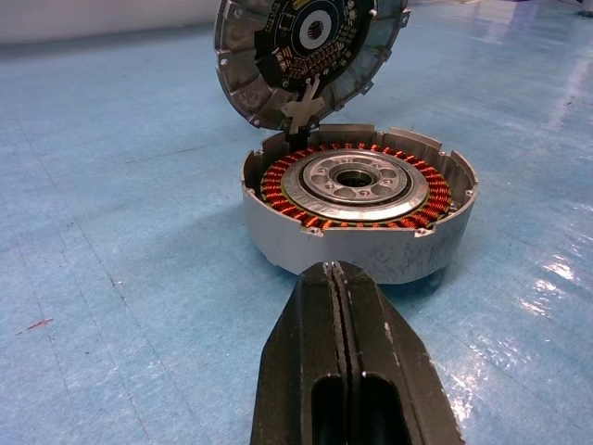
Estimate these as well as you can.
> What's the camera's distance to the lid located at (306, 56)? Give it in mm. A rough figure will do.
153 mm
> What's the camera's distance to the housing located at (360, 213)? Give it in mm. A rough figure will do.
132 mm
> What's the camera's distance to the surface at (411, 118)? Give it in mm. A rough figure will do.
270 mm
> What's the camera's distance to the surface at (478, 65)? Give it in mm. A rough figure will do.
385 mm
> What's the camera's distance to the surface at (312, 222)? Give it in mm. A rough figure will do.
127 mm
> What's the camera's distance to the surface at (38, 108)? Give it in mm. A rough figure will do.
276 mm
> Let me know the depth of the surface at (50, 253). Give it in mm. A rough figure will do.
151 mm
